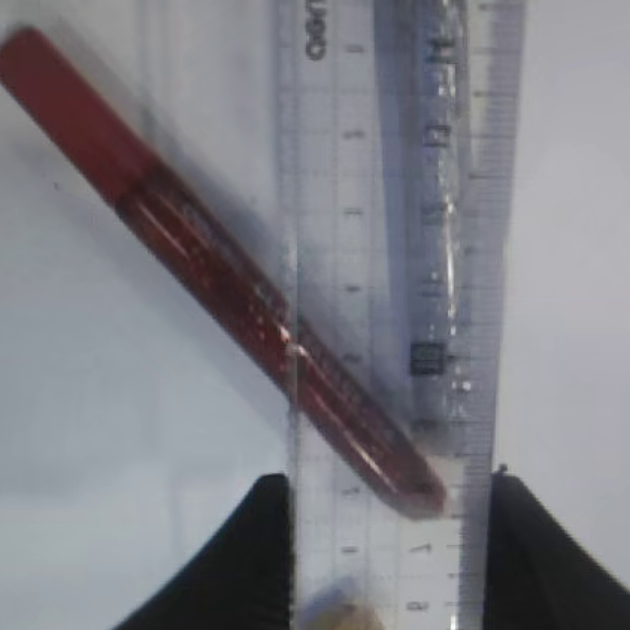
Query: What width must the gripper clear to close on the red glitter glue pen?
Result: About 0.014 m.
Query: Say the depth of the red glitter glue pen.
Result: About 0.142 m.
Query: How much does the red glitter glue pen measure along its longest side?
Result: About 0.113 m.
